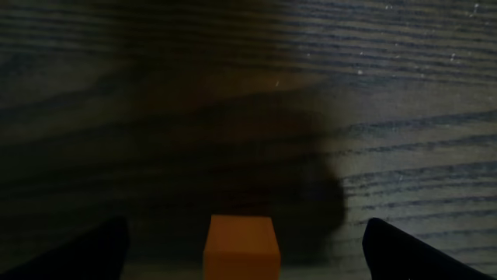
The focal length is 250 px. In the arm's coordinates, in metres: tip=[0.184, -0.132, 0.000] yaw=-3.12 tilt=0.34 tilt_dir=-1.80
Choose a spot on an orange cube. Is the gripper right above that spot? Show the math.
Orange cube: pixel (241, 245)
Where the gripper would land: (243, 233)
Offset right in the image ≈ -0.001 m
Offset up in the image ≈ 0.001 m
Image right, in the arm's axes = (cos(yaw), sin(yaw)) = (cos(-3.12), sin(-3.12)) = (-1.000, -0.022)
Image up, in the arm's axes = (-sin(yaw), cos(yaw)) = (0.022, -1.000)
Move = offset right × image right + offset up × image up = -0.001 × (-1.000, -0.022) + 0.001 × (0.022, -1.000) = (0.001, -0.001) m
Target = tip + move = (0.184, -0.132) + (0.001, -0.001) = (0.185, -0.133) m
Length of the move = √(0.001² + (-0.001)²) = 0.001 m
Lined up (within 0.02 m)? 0.001 < 0.02, so yes
